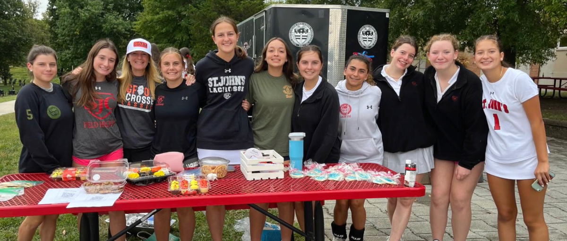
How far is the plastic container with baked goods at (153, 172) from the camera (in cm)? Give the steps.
Edges: (126, 180), (174, 172)
Actual size: about 33.6 cm
Size in the image = sqrt((174 - 126)^2 + (180 - 172)^2) = 49 px
Focal length: about 420 px
Depth = focal length * actual size / size in the image = 420 * 33.6 / 49 = 288.0 cm
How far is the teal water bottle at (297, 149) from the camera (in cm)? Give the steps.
Edges: (296, 132), (296, 169)
Actual size: about 27.9 cm
Size in the image = 169 - 132 = 37 px
Depth = focal length * actual size / size in the image = 420 * 27.9 / 37 = 316.7 cm
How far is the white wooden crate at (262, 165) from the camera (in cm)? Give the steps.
Edges: (239, 165), (284, 165)
Actual size: about 31.3 cm
Size in the image = 284 - 239 = 45 px
Depth = focal length * actual size / size in the image = 420 * 31.3 / 45 = 292.1 cm
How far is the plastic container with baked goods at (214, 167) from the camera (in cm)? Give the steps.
Edges: (199, 162), (229, 162)
Actual size: about 21.9 cm
Size in the image = 229 - 199 = 30 px
Depth = focal length * actual size / size in the image = 420 * 21.9 / 30 = 306.6 cm
